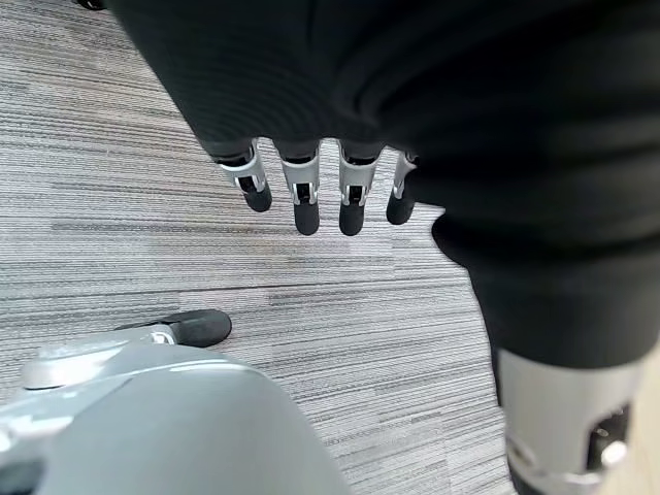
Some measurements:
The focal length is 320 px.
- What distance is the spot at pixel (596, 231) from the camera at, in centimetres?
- About 3.9 cm
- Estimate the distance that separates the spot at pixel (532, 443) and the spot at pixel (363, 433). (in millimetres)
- About 597 mm
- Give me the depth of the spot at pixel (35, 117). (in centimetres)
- About 46.3 cm
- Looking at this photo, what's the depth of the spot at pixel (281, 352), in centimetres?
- About 55.3 cm
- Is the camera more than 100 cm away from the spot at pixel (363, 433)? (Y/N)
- N
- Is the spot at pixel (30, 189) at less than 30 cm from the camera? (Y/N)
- N
